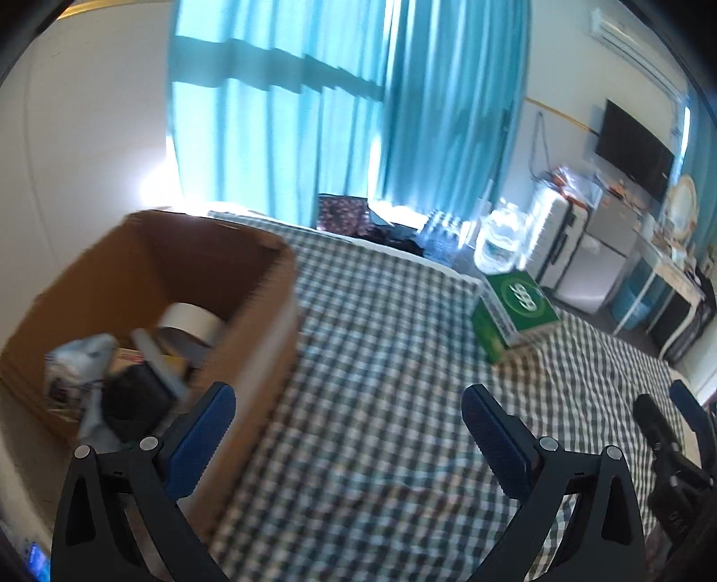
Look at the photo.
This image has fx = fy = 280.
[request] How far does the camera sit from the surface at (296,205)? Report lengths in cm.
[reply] 111.5 cm
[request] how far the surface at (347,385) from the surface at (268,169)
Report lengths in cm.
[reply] 87.6 cm
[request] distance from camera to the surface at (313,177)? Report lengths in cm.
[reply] 117.7 cm
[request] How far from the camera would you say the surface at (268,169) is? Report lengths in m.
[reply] 0.875 m
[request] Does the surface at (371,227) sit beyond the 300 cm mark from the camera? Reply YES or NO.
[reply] NO
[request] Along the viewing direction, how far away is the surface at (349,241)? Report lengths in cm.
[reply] 42.2 cm
